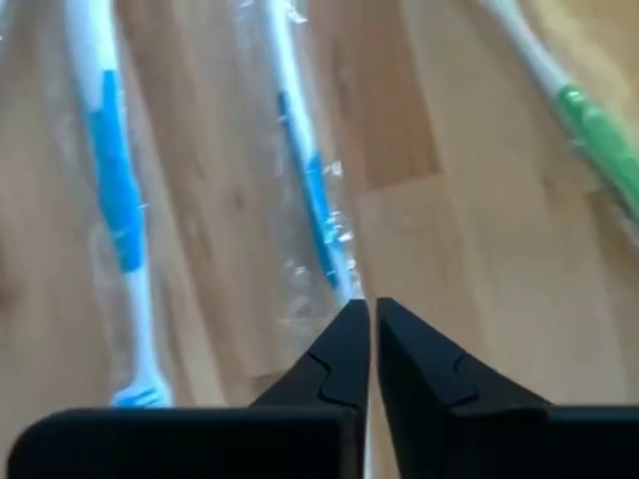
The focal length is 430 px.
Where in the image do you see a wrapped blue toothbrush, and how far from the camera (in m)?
[308, 201], 0.135 m

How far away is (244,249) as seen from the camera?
0.137 meters

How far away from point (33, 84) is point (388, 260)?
0.125 metres

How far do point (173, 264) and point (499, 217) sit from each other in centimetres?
10.5

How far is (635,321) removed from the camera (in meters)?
0.134

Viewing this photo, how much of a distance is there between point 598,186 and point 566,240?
0.020m

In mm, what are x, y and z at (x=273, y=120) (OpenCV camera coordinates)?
(-14, -37, 136)

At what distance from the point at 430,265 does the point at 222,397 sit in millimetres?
78

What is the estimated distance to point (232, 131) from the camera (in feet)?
0.447

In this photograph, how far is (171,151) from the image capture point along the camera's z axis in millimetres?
137

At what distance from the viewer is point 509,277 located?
135 mm

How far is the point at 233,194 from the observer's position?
0.449 feet

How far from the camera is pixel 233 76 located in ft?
0.446

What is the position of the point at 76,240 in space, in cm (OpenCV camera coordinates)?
(-7.7, 0.0, 13.8)

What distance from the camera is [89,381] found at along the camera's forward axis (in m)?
0.139
